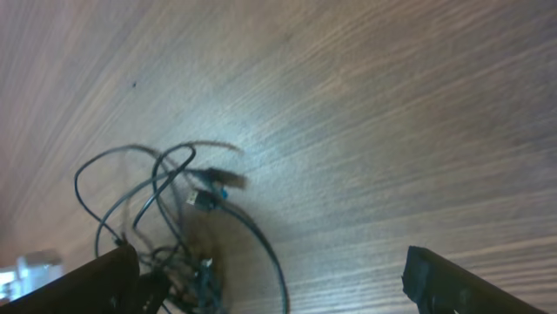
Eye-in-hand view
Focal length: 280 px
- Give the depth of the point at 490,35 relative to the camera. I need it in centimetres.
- About 13.9 centimetres.
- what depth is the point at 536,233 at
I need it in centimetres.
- About 14.7 centimetres.
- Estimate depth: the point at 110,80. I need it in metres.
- About 0.300 metres.
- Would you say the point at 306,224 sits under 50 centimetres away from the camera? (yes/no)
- Yes.
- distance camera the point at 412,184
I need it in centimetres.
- About 17.2 centimetres.
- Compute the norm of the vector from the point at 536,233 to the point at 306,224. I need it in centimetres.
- About 13.4 centimetres.
